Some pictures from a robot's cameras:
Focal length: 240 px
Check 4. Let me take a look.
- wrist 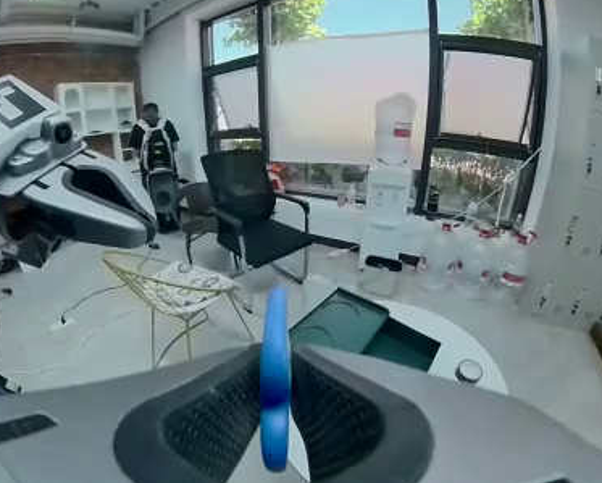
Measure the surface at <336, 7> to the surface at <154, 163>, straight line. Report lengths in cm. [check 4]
roughly 265 cm

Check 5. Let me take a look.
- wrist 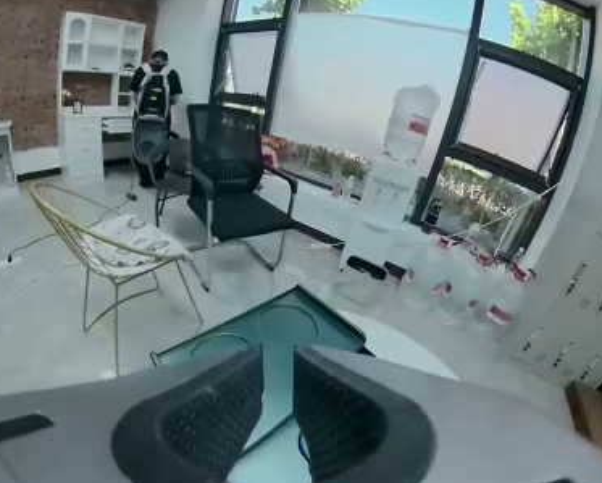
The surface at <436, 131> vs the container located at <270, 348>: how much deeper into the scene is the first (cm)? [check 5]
That's about 157 cm.

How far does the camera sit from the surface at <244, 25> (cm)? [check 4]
230 cm.

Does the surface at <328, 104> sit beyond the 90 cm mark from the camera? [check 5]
yep

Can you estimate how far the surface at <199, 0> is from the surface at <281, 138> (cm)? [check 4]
The distance is about 209 cm.

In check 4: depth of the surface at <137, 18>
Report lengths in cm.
Looks like 220 cm.

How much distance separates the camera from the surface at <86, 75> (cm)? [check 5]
Approximately 196 cm.

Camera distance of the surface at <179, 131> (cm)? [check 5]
I'd say 271 cm.

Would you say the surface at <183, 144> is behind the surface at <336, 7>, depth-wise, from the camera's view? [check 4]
yep

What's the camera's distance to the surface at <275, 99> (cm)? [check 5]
Approximately 242 cm.

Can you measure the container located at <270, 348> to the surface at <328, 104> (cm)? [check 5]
Around 247 cm, point to point.

